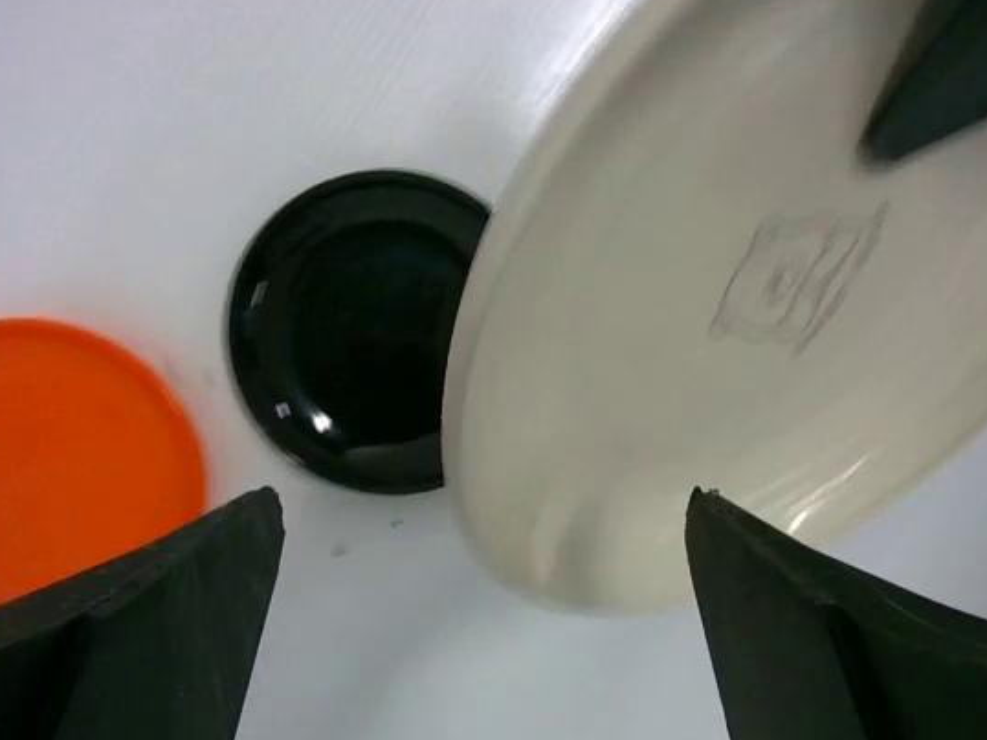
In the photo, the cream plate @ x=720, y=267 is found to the right of the gripper.
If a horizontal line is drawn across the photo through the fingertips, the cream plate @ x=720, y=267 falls above it.
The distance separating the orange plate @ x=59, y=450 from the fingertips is 28.2 centimeters.
